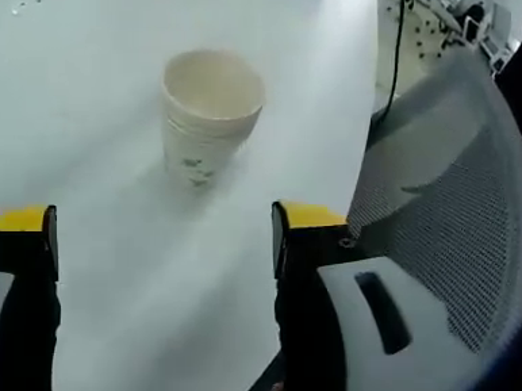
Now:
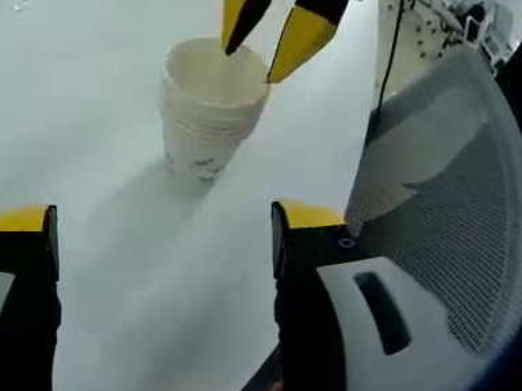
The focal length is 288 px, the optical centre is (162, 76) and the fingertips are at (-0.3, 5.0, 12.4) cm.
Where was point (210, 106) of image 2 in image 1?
[207, 121]
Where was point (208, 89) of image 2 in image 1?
[205, 101]
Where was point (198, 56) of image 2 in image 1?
[195, 68]
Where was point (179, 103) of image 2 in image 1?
[177, 109]
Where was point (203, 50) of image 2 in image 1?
[200, 63]
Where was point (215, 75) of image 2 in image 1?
[212, 87]
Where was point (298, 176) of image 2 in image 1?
[299, 177]
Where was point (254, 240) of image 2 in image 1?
[255, 240]
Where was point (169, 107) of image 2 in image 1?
[168, 113]
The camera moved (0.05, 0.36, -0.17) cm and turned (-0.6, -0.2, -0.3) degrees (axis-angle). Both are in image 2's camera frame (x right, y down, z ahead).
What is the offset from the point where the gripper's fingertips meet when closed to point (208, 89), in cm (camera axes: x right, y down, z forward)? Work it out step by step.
Match in image 1: (205, 101)
Lens distortion: small
With the camera's turn undone = (205, 101) rotated by (0.6, 0.2, 0.3) degrees = (206, 98)
Disparity in y = 98 − 89 = 9 px, too small to triangulate
Depth ≈ 23.0 cm
Right of the camera = (x − centre x) × depth ÷ focal length = (208 − 162) × 23.0 ÷ 288 = 3.7 cm
Down from the camera = (y − centre y) × depth ÷ focal length = (89 − 76) × 23.0 ÷ 288 = 1.0 cm
Offset = (right, down, depth) − fingertips = (3.7, 1.0, 23.0) − (-0.3, 5.0, 12.4) = (4.0, -4.0, 10.6) cm
Between the fingers? no
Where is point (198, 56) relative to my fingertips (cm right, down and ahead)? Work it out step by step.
Match in image 1: (195, 68)
Lens distortion: small
With the camera's turn undone = (195, 68) rotated by (0.6, 0.2, 0.3) degrees = (196, 65)
Disparity in y = 65 − 56 = 9 px, too small to triangulate
Depth ≈ 22.5 cm
Right of the camera = (x − centre x) × depth ÷ focal length = (198 − 162) × 22.5 ÷ 288 = 2.8 cm
Down from the camera = (y − centre y) × depth ÷ focal length = (56 − 76) × 22.5 ÷ 288 = -1.6 cm
Offset = (right, down, depth) − fingertips = (2.8, -1.6, 22.5) − (-0.3, 5.0, 12.4) = (3.1, -6.6, 10.1) cm
Between the fingers? no
